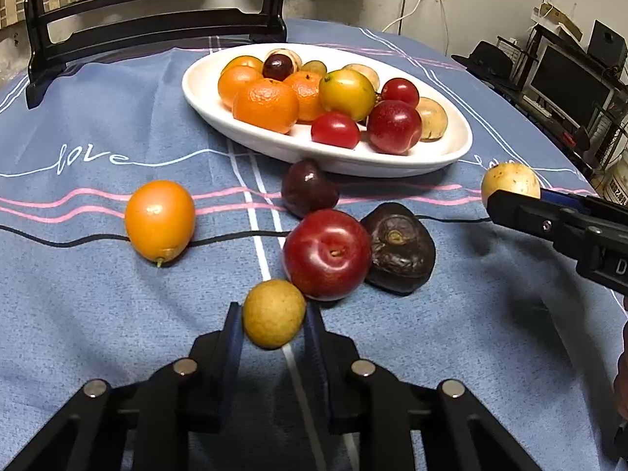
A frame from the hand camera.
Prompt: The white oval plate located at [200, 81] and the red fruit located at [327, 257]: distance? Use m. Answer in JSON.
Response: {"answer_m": 0.197}

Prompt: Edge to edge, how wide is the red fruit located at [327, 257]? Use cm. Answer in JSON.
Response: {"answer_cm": 3.6}

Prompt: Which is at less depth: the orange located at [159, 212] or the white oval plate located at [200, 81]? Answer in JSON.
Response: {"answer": "orange"}

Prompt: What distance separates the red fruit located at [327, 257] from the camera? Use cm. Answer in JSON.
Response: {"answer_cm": 11.6}

